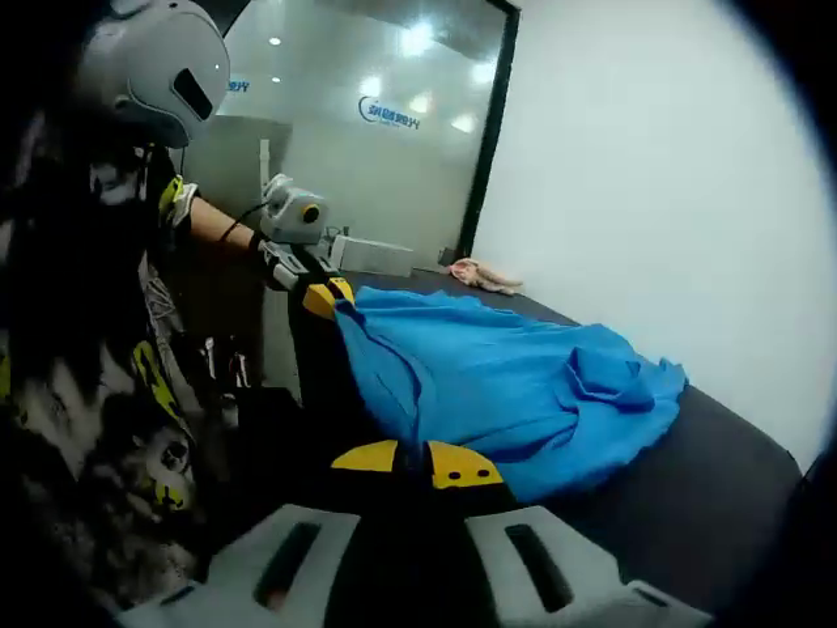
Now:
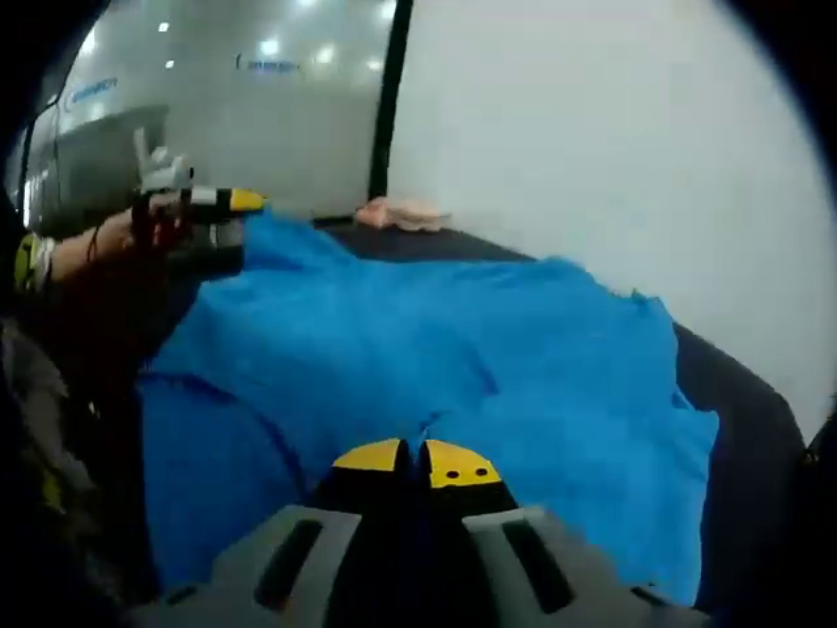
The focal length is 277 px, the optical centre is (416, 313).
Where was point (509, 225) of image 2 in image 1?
[570, 296]
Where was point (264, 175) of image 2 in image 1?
[370, 216]
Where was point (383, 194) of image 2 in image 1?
[468, 256]
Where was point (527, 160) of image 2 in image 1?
[591, 242]
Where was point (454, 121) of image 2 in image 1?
[536, 199]
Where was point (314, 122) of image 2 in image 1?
[418, 179]
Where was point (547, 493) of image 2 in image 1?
[570, 421]
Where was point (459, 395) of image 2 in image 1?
[526, 376]
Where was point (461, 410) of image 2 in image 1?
[527, 380]
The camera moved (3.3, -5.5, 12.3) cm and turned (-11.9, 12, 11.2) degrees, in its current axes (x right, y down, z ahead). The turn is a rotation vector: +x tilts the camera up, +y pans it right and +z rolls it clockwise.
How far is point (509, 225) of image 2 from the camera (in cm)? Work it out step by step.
Match in image 1: (570, 296)
Lens distortion: too large to triangulate
Estimated depth ≈ 61.5 cm
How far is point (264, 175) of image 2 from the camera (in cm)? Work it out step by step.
Match in image 1: (370, 216)
Lens distortion: too large to triangulate
Estimated depth ≈ 67.5 cm
